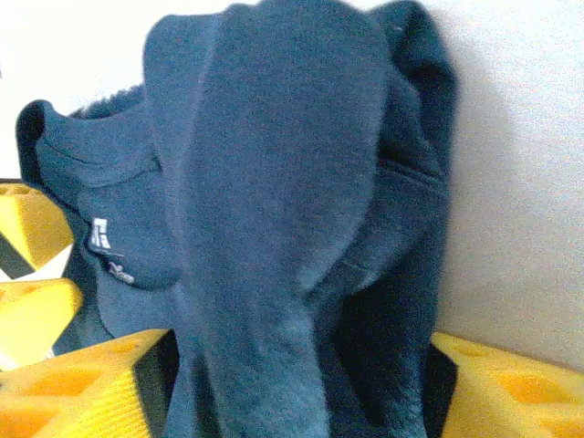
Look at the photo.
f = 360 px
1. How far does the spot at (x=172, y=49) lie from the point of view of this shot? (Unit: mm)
80 millimetres
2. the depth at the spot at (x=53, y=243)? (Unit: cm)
21.9 centimetres
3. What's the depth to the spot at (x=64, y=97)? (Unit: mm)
241 millimetres
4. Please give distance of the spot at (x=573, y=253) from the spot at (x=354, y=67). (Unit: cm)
5.2 centimetres
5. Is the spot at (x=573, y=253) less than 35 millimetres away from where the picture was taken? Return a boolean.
false
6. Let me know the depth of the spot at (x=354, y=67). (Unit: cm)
6.1 centimetres
